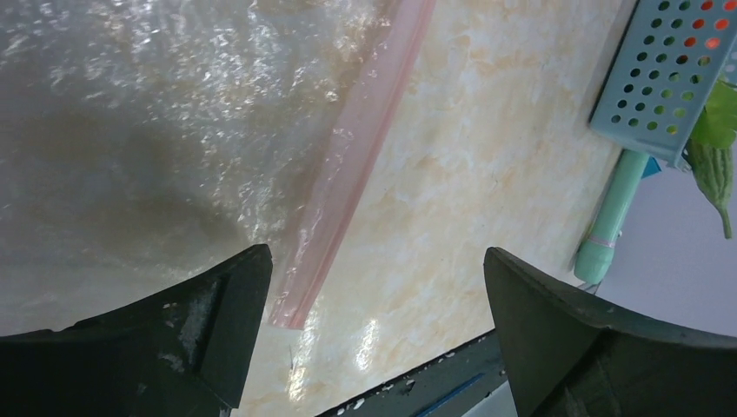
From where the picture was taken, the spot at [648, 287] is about 74.6 cm away.
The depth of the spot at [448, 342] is 35.6 cm.
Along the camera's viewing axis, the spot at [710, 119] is 37.4 cm out.
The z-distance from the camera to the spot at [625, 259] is 77.4 cm.
